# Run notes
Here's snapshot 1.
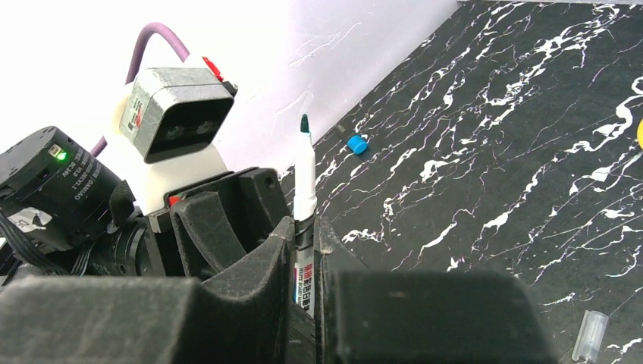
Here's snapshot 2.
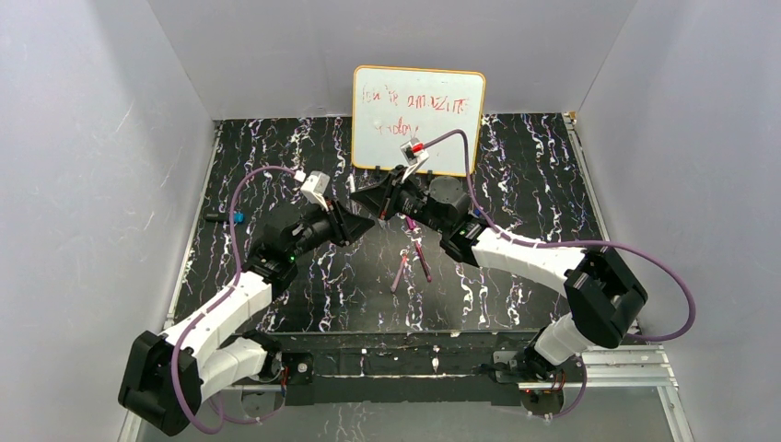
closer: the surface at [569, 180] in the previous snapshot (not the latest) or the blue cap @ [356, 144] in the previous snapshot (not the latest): surface at [569, 180] in the previous snapshot (not the latest)
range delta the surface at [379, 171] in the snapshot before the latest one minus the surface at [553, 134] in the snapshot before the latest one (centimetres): 12.7
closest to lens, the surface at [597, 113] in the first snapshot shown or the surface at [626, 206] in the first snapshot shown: surface at [626, 206] in the first snapshot shown
